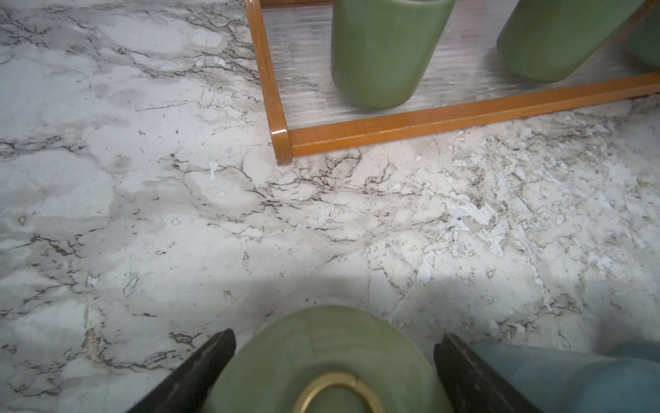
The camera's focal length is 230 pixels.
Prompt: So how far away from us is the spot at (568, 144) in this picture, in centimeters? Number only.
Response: 22.0

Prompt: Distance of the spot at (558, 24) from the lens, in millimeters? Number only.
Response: 172

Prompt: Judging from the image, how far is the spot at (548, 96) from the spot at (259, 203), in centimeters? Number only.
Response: 26.5

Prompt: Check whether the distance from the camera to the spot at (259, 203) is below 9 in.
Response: Yes.

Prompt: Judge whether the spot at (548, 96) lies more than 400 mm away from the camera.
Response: No.

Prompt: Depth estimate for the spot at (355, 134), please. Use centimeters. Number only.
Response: 16.9

